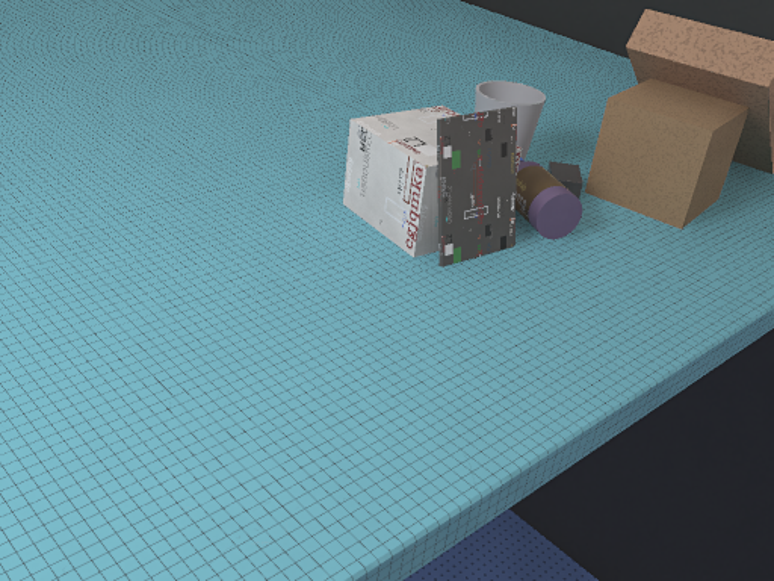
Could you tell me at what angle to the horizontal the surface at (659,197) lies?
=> 90°.
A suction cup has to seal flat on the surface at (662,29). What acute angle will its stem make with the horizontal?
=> 39°.
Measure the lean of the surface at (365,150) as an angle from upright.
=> 0°.
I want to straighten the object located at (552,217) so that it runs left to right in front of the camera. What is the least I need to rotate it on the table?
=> 71°.
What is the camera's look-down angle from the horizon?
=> 31°.
